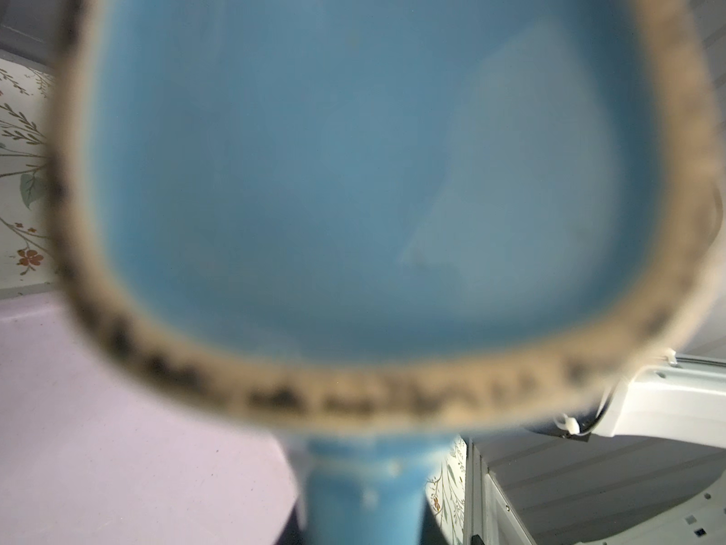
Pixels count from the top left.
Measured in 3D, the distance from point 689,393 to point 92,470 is 395 mm.
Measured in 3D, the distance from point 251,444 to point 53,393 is 142 mm.
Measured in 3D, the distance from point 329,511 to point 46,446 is 203 mm.
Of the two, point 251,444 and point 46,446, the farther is point 251,444.
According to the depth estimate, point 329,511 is 64 mm from the camera.
